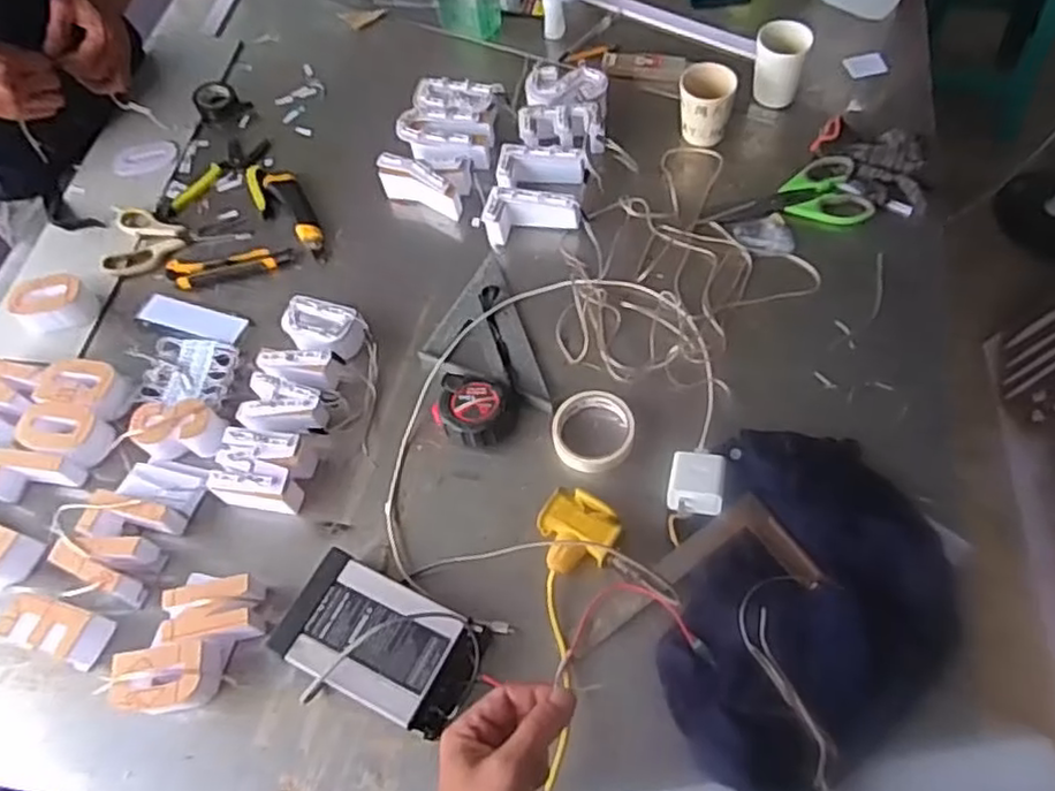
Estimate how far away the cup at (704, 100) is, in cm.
101.1
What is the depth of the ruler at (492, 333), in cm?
89.3
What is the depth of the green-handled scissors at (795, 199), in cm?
96.5
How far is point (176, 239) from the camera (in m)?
0.974
